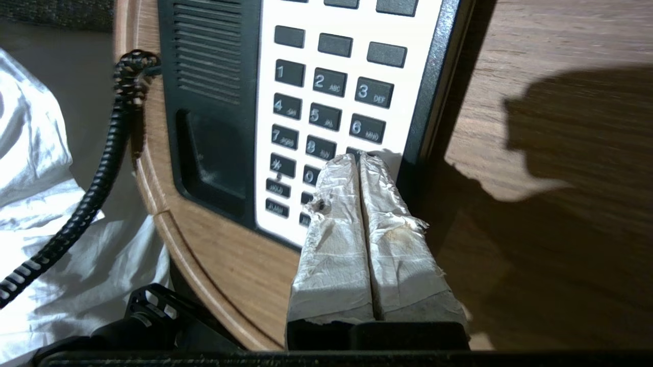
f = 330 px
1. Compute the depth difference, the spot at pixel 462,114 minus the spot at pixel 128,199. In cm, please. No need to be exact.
-46 cm.
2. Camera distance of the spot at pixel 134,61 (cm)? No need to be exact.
I'd estimate 24 cm.
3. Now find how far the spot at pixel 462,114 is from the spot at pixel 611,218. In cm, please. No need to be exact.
Around 8 cm, point to point.
